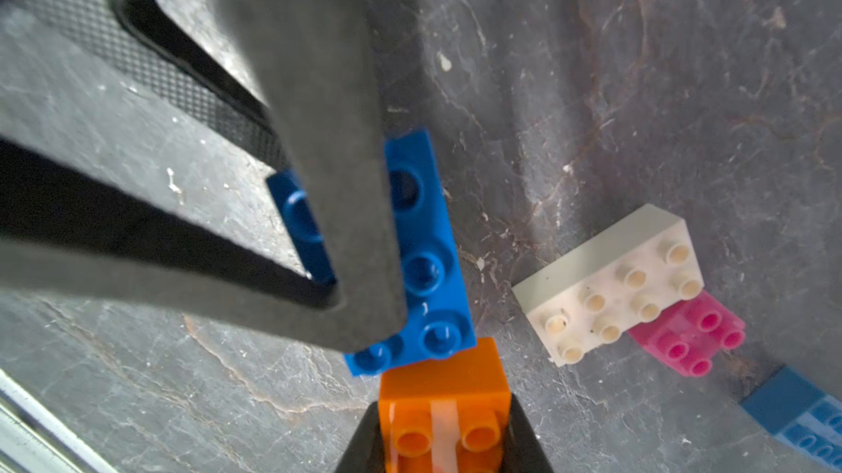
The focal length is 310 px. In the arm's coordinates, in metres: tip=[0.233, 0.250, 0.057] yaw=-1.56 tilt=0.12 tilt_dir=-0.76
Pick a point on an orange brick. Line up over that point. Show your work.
Orange brick: at (446, 441)
Where the gripper would land: (437, 426)
Gap right in the picture ~ 0.001 m
Gap up in the picture ~ 0.005 m (measured in the arm's xy plane; from this camera angle, the point appears below the landing spot)
Picture right, in the arm's axes = (cos(yaw), sin(yaw)) = (cos(-1.56), sin(-1.56)) = (0.011, -1.000)
Picture up, in the arm's axes = (-sin(yaw), cos(yaw)) = (1.000, 0.011)
Move = gap right * picture right + gap up * picture up = 0.001 * (0.011, -1.000) + 0.005 * (1.000, 0.011) = (0.005, -0.001) m
New position = tip + move = (0.233, 0.250) + (0.005, -0.001) = (0.238, 0.249) m
Length of the move = sqrt(0.005**2 + (-0.001)**2) = 0.005 m
Lined up already (within 0.02 m)? 0.005 < 0.02, so yes
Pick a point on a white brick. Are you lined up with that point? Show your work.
White brick: at (614, 278)
Where the gripper would land: (437, 426)
Gap right in the picture ~ 0.070 m
Gap up in the picture ~ 0.029 m
Picture right, in the arm's axes = (cos(yaw), sin(yaw)) = (cos(-1.56), sin(-1.56)) = (0.011, -1.000)
Picture up, in the arm's axes = (-sin(yaw), cos(yaw)) = (1.000, 0.011)
Move = gap right * picture right + gap up * picture up = 0.070 * (0.011, -1.000) + 0.029 * (1.000, 0.011) = (0.030, -0.070) m
New position = tip + move = (0.233, 0.250) + (0.030, -0.070) = (0.263, 0.180) m
Length of the move = sqrt(0.030**2 + (-0.070)**2) = 0.076 m
Lined up (within 0.02 m)? 0.076 >= 0.02, so no
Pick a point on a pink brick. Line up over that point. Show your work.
Pink brick: at (690, 337)
Where the gripper would land: (437, 426)
Gap right in the picture ~ 0.111 m
Gap up in the picture ~ 0.002 m
Picture right, in the arm's axes = (cos(yaw), sin(yaw)) = (cos(-1.56), sin(-1.56)) = (0.011, -1.000)
Picture up, in the arm's axes = (-sin(yaw), cos(yaw)) = (1.000, 0.011)
Move = gap right * picture right + gap up * picture up = 0.111 * (0.011, -1.000) + 0.002 * (1.000, 0.011) = (0.003, -0.111) m
New position = tip + move = (0.233, 0.250) + (0.003, -0.111) = (0.236, 0.139) m
Length of the move = sqrt(0.003**2 + (-0.111)**2) = 0.111 m
Lined up already (within 0.02 m)? 0.111 >= 0.02, so no
